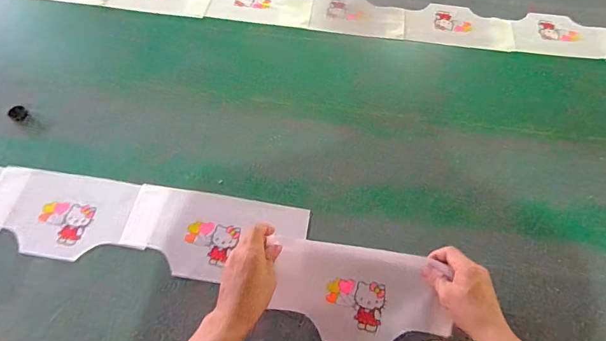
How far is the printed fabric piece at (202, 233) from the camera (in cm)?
62.1
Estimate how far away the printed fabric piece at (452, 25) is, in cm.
90.3
